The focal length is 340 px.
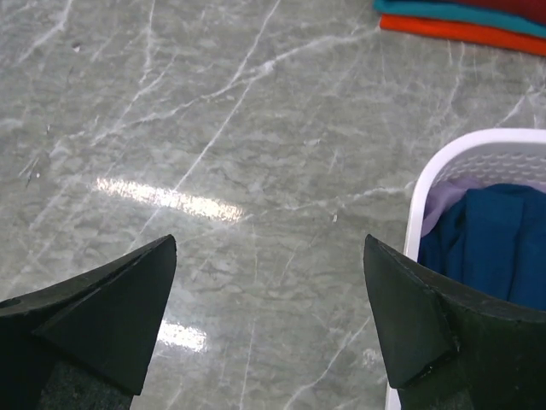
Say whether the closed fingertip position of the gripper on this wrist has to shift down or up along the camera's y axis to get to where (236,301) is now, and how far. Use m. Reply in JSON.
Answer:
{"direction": "down", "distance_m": 0.077}

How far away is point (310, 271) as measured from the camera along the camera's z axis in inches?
12.97

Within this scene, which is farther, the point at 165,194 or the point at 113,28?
the point at 113,28

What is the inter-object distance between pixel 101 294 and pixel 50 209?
1.110 feet

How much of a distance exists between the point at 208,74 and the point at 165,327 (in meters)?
0.275

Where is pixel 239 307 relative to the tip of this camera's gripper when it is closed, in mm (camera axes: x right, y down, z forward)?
(-34, 83, 178)

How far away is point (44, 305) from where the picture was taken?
72 mm

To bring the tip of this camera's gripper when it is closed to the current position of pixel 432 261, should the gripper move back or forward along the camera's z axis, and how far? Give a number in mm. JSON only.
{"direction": "forward", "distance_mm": 127}

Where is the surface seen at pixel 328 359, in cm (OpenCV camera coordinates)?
(4.6, 14.6, 31.3)

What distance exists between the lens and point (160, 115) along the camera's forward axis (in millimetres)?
374

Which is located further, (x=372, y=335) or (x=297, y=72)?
(x=297, y=72)

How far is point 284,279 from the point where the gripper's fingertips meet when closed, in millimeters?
189

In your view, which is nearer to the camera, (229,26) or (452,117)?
(452,117)

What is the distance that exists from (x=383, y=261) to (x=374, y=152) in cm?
24.8

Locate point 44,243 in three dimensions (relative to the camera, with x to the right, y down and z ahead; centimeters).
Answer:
(-25.0, 4.3, 35.4)

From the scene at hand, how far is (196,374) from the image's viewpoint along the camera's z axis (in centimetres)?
31.8

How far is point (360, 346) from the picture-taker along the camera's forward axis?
313 millimetres

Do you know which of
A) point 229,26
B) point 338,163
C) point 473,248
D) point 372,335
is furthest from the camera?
point 229,26

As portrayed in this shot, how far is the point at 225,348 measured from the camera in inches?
12.63

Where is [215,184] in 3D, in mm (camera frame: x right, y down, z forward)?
(-68, -19, 354)

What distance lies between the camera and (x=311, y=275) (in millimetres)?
329

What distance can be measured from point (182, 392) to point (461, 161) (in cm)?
32.3

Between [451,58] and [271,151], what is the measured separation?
0.223m

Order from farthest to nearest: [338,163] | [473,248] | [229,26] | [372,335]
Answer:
[229,26], [338,163], [372,335], [473,248]

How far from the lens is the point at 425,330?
8.5 centimetres

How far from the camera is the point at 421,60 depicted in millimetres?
366

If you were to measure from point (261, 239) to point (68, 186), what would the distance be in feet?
0.727
